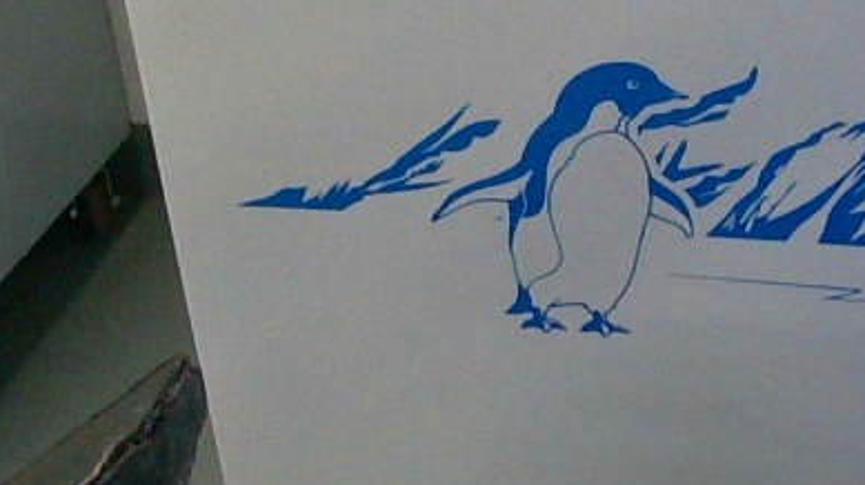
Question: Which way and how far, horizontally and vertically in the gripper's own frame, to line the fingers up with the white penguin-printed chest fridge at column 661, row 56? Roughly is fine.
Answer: 6 cm right; 4 cm down

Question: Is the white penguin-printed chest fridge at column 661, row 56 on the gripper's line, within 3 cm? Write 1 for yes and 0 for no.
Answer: 0

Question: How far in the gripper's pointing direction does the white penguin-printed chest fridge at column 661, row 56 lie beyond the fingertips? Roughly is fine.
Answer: 23 cm

